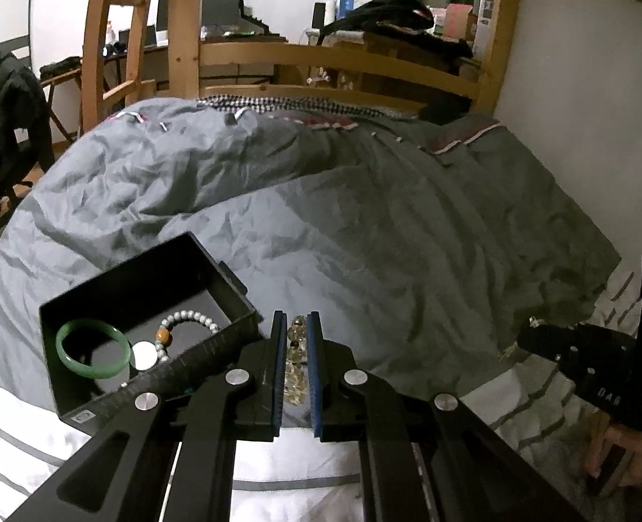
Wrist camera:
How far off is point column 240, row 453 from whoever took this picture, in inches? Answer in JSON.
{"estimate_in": 7.0}
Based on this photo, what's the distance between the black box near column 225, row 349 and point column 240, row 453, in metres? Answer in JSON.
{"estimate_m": 0.083}
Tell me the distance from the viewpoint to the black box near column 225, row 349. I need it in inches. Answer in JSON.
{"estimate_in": 8.0}
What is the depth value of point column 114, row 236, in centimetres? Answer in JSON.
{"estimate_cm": 25.9}
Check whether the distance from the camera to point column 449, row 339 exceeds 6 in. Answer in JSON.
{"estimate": true}
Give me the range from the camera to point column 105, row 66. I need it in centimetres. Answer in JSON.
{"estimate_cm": 116.1}
